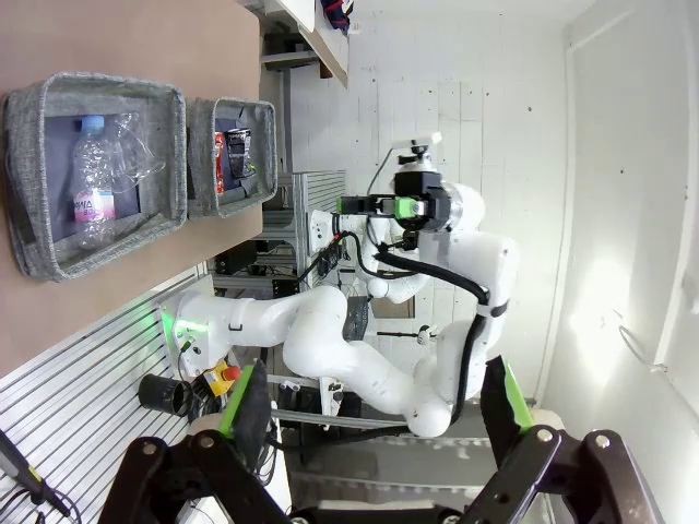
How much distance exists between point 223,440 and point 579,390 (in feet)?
11.555

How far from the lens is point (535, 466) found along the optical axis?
0.084 meters

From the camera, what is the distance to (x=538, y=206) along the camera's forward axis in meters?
3.384

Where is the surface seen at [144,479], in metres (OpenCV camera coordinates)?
(-0.054, 0.054, 0.082)

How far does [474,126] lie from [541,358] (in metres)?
2.474

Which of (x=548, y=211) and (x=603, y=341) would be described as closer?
(x=603, y=341)

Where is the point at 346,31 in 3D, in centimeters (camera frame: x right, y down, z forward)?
(-5.4, -172.8, 252.7)

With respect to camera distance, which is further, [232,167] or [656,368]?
[656,368]

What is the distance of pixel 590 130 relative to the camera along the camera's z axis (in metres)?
2.693

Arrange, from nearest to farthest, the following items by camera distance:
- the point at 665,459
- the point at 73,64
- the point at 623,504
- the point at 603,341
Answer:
the point at 623,504 < the point at 73,64 < the point at 665,459 < the point at 603,341

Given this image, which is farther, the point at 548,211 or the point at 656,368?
the point at 548,211

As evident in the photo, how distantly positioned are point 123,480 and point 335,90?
3747 mm

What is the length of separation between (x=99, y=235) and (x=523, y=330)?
3985 millimetres

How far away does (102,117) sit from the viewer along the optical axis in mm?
412

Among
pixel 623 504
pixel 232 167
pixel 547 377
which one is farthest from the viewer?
pixel 547 377

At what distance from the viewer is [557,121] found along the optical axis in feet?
10.176

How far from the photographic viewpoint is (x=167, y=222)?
555mm

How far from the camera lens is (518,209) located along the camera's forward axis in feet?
11.255

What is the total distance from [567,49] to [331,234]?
2.821 meters

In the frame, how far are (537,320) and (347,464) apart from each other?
234.7cm

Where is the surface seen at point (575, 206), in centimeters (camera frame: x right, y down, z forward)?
(201.2, -56.1, 319.8)

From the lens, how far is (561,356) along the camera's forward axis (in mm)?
3426

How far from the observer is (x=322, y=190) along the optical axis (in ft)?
7.575
